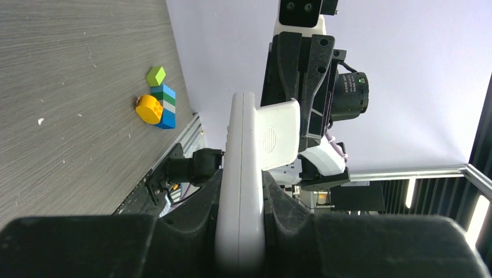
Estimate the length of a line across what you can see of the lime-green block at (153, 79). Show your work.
Real size ≈ 5.4 cm
Endpoints: (150, 86), (161, 67)
Size in pixels = √((161 − 150)² + (86 − 67)²) = 22 px
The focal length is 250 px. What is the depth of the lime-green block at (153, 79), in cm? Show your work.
Depth = focal length × real size ÷ size in pixels = 250 × 5.4 ÷ 22 = 61.4 cm
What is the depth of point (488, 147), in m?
2.303
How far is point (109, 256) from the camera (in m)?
0.031
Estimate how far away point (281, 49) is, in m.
0.237
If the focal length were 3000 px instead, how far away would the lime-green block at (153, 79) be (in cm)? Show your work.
Depth = focal length × real size ÷ size in pixels = 3000 × 5.4 ÷ 22 = 736.4 cm
